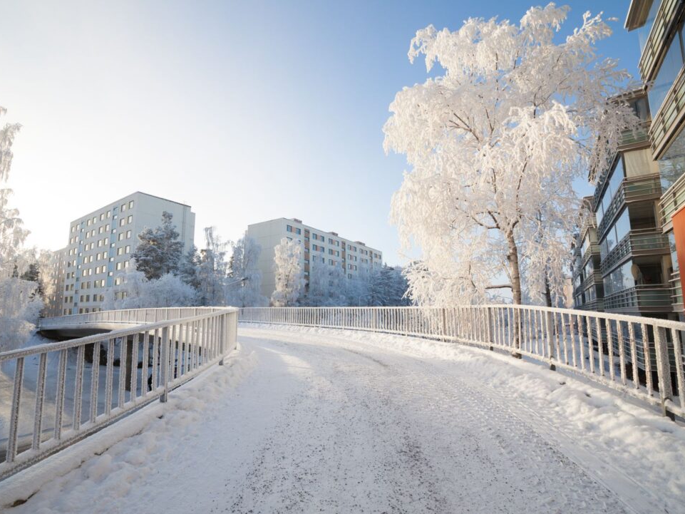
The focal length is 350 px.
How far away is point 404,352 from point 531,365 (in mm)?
3725

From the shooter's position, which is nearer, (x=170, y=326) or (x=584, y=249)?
(x=170, y=326)

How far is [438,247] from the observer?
427 inches

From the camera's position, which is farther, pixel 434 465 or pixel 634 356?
pixel 634 356

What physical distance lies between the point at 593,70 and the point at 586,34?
96 cm

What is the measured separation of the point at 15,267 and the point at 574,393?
913 inches

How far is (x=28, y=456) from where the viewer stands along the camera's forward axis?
2.74 m

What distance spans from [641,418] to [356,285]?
57.2 metres

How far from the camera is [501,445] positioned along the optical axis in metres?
3.73

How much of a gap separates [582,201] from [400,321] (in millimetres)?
7169

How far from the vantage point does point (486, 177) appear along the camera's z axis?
381 inches

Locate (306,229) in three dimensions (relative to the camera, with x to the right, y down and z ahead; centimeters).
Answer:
(-724, -544, 6918)

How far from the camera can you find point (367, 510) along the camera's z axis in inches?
104

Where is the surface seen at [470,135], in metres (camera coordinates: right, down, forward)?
(3.94, -3.74, 10.85)

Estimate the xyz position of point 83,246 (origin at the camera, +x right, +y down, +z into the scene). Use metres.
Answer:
(-51.82, -2.14, 66.71)

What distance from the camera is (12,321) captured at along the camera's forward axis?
15.5 metres

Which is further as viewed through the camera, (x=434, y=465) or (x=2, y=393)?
(x=2, y=393)

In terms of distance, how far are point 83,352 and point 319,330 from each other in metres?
13.8

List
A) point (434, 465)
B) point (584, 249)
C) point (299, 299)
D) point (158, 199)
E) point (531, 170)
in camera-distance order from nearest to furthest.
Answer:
point (434, 465), point (531, 170), point (584, 249), point (299, 299), point (158, 199)

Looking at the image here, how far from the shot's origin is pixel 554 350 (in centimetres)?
666

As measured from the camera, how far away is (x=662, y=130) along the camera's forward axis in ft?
48.7

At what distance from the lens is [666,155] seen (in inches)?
586

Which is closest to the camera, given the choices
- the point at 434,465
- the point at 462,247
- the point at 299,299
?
the point at 434,465
